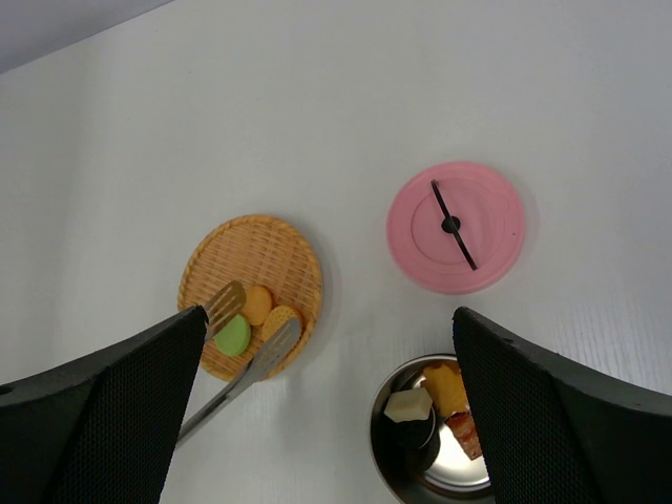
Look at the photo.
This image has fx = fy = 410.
Input: Scanning the photo bottom row first and moving up, which gets encountered later, the pink lid at pixel (479,196) or the round orange biscuit at pixel (257,307)?
(a) the round orange biscuit
(b) the pink lid
Output: (b)
Input: Is a small cleared corner of the counter enough for the pink lid at pixel (479,196) if it's enough for the round orange biscuit at pixel (257,307)?
(a) no
(b) yes
Output: (a)
Input: Right or left: which direction should I push the pink lid at pixel (479,196) to close its gap with the photo's centre line?
(a) right
(b) left
Output: (b)
Input: If a cloth is pulled across the picture starting from the left edge, which gets covered first: the round orange biscuit at pixel (257,307) or the pink lid at pixel (479,196)?
(a) the pink lid
(b) the round orange biscuit
Output: (b)
Input: If the photo were a map with north at the top, would the pink lid at pixel (479,196) be south of the round orange biscuit at pixel (257,307)?
(a) yes
(b) no
Output: (b)
Input: Could a hand that only just wraps around the round orange biscuit at pixel (257,307) manage to wrap around the pink lid at pixel (479,196)?
(a) yes
(b) no
Output: (b)
